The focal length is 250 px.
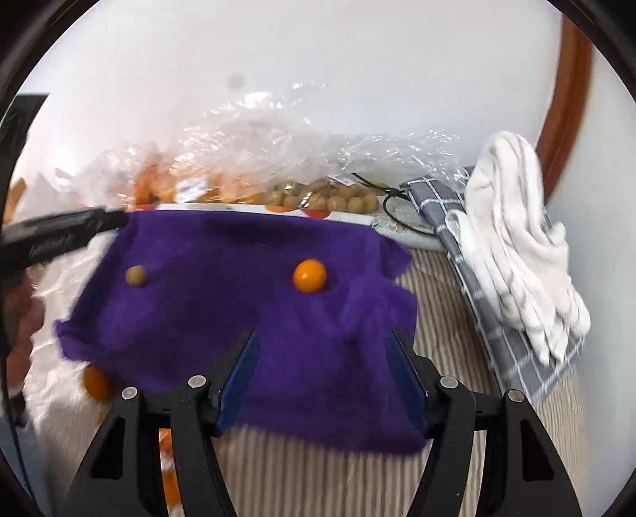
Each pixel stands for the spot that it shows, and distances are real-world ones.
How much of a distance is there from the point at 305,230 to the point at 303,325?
0.11 m

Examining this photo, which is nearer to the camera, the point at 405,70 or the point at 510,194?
the point at 510,194

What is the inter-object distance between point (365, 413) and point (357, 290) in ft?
0.36

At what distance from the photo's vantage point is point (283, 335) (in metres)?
0.21

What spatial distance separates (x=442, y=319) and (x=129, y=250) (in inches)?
15.48

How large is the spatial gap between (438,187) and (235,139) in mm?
291

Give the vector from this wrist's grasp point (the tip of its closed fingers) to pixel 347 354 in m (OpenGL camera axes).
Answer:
(0.020, -0.036, -0.073)

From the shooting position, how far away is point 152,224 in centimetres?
26.4

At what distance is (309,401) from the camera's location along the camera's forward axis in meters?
0.18

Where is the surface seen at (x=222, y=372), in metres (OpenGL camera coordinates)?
(-0.036, -0.036, -0.077)

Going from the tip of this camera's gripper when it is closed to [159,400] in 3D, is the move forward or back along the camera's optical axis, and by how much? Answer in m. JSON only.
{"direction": "back", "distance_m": 0.066}

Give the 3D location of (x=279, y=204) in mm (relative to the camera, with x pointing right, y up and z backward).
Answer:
(-58, 89, -315)

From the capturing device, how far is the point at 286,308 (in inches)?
9.03

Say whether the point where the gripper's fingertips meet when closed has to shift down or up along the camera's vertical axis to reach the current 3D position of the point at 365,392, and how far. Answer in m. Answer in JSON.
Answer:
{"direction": "down", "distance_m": 0.055}

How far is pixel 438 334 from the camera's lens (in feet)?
0.75

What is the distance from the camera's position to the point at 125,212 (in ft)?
0.50

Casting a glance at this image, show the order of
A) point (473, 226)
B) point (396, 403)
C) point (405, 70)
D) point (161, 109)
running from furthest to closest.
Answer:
point (161, 109)
point (405, 70)
point (473, 226)
point (396, 403)

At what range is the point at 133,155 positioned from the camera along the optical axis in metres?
0.28

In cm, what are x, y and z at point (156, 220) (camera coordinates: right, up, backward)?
(-22.0, 6.7, -26.4)

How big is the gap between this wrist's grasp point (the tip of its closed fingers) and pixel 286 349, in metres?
0.09

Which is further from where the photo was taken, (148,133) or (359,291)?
(148,133)

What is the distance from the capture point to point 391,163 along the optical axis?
27.4 centimetres

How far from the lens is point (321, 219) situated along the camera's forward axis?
0.880 feet

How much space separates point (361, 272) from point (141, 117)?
0.47m

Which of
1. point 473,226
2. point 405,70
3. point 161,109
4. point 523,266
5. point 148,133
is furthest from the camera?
point 148,133

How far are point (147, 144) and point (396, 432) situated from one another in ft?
1.70
